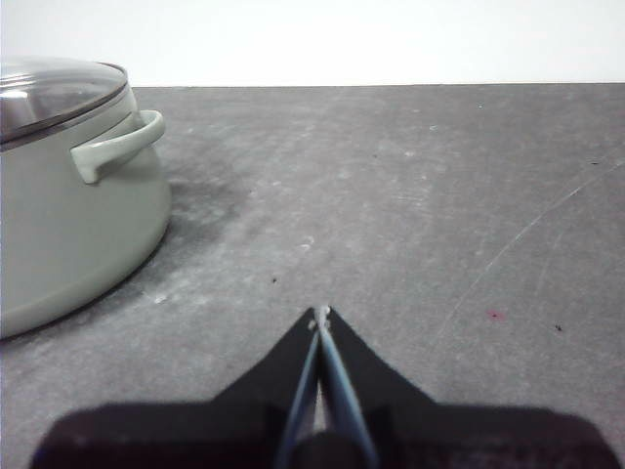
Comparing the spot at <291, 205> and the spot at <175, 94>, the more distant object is the spot at <175, 94>.
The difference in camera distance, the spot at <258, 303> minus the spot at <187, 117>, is -382 millimeters.
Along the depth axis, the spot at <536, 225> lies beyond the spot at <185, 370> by 90 millimeters.
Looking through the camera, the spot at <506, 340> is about 269 millimeters away.
